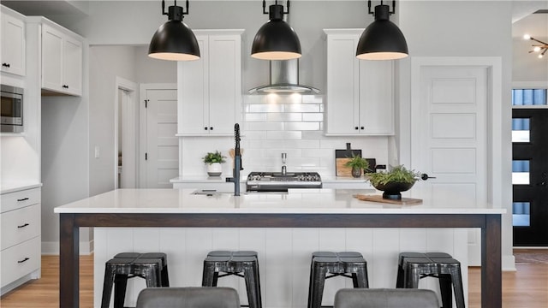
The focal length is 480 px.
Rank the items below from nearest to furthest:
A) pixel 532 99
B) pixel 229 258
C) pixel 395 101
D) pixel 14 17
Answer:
pixel 229 258, pixel 14 17, pixel 395 101, pixel 532 99

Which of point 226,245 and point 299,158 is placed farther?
point 299,158

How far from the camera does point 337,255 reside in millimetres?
3059

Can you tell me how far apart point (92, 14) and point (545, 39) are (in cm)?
607

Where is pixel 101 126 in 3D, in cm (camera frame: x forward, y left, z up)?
(598, 214, 35)

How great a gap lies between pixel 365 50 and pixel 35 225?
3424 millimetres

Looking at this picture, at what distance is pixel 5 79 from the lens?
431 centimetres

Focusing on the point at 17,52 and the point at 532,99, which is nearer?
the point at 17,52

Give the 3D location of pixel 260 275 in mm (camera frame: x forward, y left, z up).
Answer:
(3297, 91, -835)

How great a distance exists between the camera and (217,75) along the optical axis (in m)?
5.33

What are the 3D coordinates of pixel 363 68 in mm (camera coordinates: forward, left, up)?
(5277, -980, 942)

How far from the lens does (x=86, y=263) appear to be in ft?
17.2

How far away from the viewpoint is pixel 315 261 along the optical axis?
2941 mm

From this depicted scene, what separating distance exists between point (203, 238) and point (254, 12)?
3232mm

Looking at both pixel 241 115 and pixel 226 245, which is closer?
pixel 226 245

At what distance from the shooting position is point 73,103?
18.5 ft

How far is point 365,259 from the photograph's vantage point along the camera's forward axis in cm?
320

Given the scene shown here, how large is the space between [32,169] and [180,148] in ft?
5.35

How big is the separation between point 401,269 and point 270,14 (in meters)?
1.91

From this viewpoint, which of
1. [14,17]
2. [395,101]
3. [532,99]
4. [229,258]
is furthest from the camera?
[532,99]

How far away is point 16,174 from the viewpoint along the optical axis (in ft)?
15.1

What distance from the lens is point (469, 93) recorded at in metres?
5.17

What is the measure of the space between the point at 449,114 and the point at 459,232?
2248 millimetres
